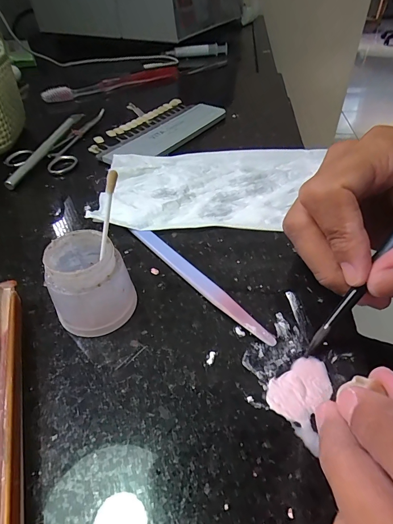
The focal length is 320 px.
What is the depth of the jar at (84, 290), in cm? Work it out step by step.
Endpoints: (67, 233), (109, 333)
Real span ≈ 5.3 cm
Span in the image = √((109 − 67)² + (333 − 233)²) = 108 px
Distance = focal length × real span / span in the image = 320 × 5.3 / 108 = 15.7 cm
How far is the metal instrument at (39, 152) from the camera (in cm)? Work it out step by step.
Endpoints: (79, 114), (7, 187)
Real span ≈ 9.6 cm
Span in the image = √((79 − 7)² + (187 − 114)²) = 103 px
Distance = focal length × real span / span in the image = 320 × 9.6 / 103 = 29.8 cm
